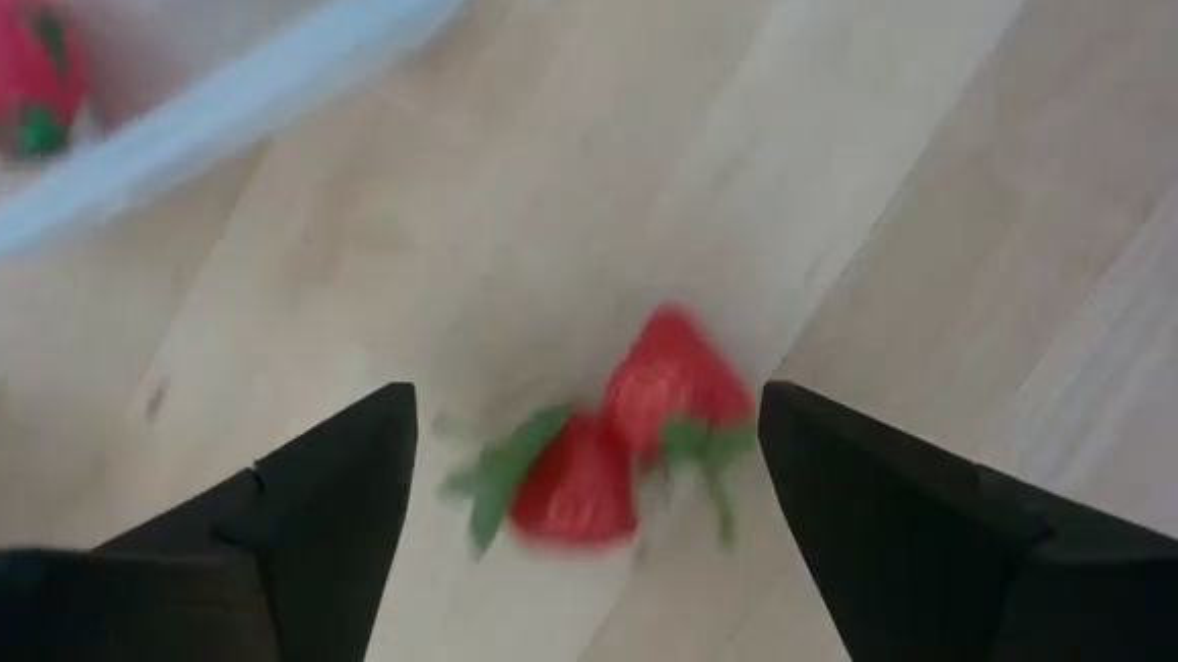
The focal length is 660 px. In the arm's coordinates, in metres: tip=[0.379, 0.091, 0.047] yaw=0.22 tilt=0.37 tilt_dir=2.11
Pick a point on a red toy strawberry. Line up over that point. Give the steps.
Red toy strawberry: pixel (549, 478)
Where the gripper would land: (599, 392)
Offset right in the picture ≈ -0.010 m
Offset up in the picture ≈ -0.018 m
Picture right, in the arm's axes = (cos(yaw), sin(yaw)) = (cos(0.22), sin(0.22)) = (0.976, 0.218)
Picture up, in the arm's axes = (-sin(yaw), cos(yaw)) = (-0.218, 0.976)
Move = offset right × picture right + offset up × picture up = -0.010 × (0.976, 0.218) + (-0.018) × (-0.218, 0.976) = (-0.006, -0.020) m
Target = tip + move = (0.379, 0.091) + (-0.006, -0.020) = (0.373, 0.071) m
Distance to move = √((-0.006)² + (-0.020)²) = 0.021 m
Lined up before moving (within 0.02 m)? 0.021 ≥ 0.02, so no
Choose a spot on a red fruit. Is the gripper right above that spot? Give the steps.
Red fruit: pixel (675, 380)
Where the gripper would land: (599, 392)
Offset right in the picture ≈ 0.016 m
Offset up in the picture ≈ 0.004 m
Picture right, in the arm's axes = (cos(yaw), sin(yaw)) = (cos(0.22), sin(0.22)) = (0.976, 0.218)
Picture up, in the arm's axes = (-sin(yaw), cos(yaw)) = (-0.218, 0.976)
Move = offset right × picture right + offset up × picture up = 0.016 × (0.976, 0.218) + 0.004 × (-0.218, 0.976) = (0.015, 0.007) m
Target = tip + move = (0.379, 0.091) + (0.015, 0.007) = (0.394, 0.098) m
Distance to move = √(0.015² + 0.007²) = 0.017 m
Lined up (within 0.02 m)? 0.017 < 0.02, so yes
